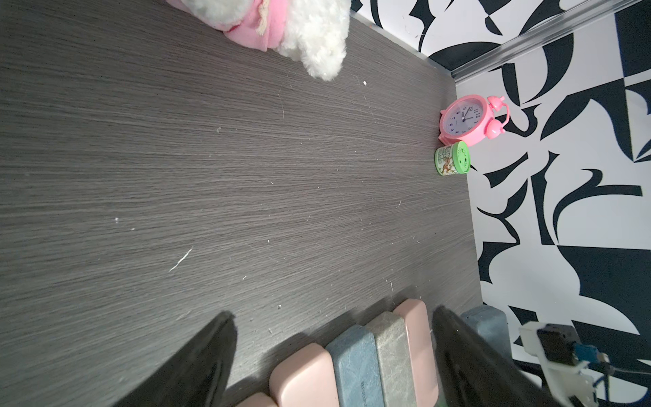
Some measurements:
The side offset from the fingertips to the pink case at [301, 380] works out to 3 cm left.
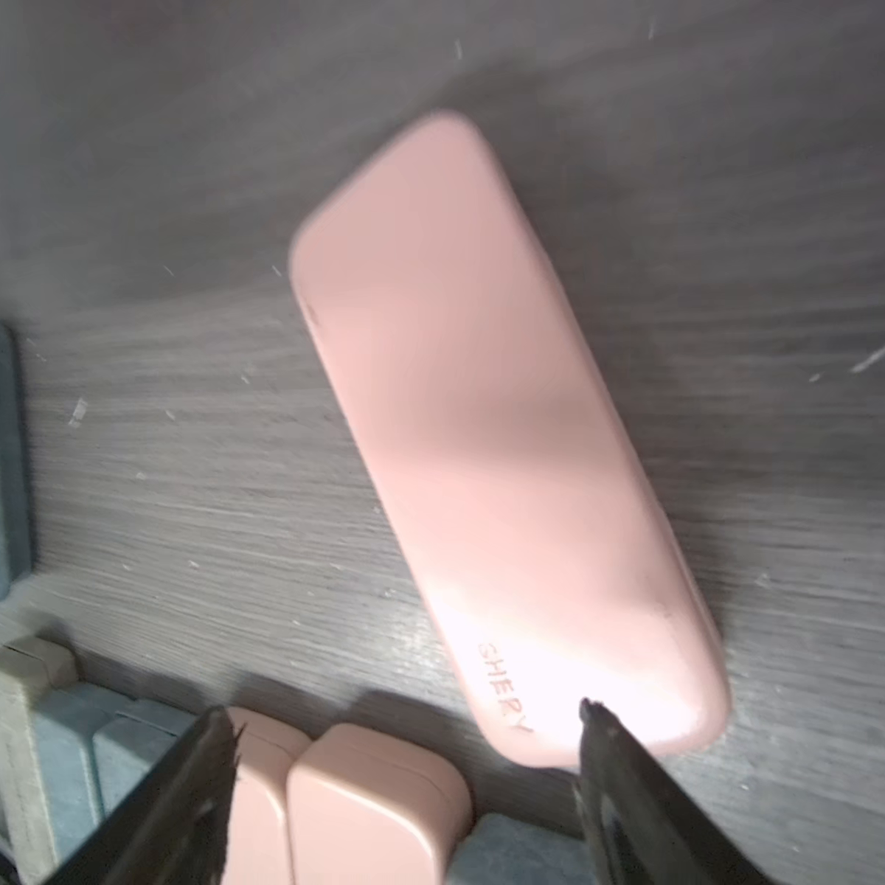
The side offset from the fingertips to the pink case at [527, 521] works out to 3 cm right.
